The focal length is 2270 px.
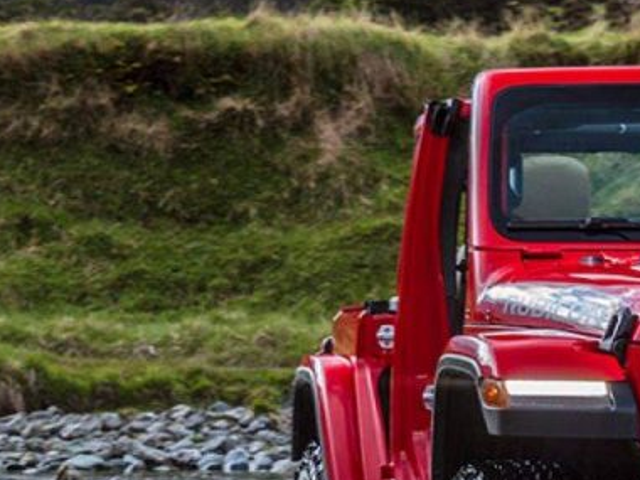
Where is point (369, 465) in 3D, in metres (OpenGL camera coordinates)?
(0.19, -0.86, -8.62)

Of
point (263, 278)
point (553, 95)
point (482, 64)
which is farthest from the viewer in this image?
point (482, 64)

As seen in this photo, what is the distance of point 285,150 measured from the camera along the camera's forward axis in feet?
94.1

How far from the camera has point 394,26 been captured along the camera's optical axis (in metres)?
31.5

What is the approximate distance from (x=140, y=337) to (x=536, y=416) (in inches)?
685

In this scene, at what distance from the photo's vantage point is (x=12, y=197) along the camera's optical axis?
28123 millimetres

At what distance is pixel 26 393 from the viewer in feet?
65.6

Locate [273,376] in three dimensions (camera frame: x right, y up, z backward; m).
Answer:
(-0.42, -1.24, -20.59)

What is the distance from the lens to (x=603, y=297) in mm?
6304

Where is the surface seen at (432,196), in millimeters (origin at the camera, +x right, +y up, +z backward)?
(398, 155, -8045)

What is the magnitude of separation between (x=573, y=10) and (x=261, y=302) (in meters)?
38.6

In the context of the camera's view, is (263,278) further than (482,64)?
No

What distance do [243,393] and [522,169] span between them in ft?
40.8

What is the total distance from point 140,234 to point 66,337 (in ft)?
13.6

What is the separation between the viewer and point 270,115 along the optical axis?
29352 millimetres

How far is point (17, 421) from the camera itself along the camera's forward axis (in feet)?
60.8

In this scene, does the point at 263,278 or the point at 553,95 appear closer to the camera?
the point at 553,95

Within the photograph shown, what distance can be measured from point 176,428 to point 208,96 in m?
12.7

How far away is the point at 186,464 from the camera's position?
16.2 metres

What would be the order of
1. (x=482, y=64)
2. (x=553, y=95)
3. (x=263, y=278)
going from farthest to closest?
(x=482, y=64) > (x=263, y=278) > (x=553, y=95)

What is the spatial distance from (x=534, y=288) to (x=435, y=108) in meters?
1.33

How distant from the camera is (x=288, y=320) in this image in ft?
77.6
